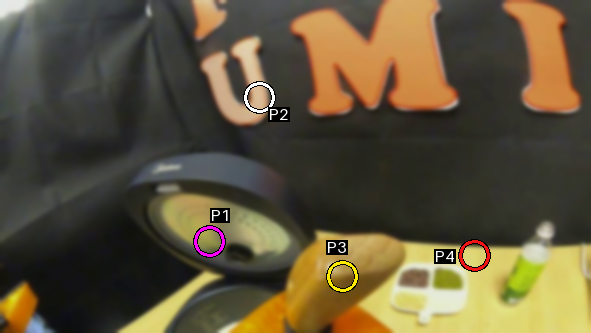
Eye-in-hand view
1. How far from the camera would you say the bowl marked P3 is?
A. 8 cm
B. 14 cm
A
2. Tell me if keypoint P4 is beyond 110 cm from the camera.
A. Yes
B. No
B
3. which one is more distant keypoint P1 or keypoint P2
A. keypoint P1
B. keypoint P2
B
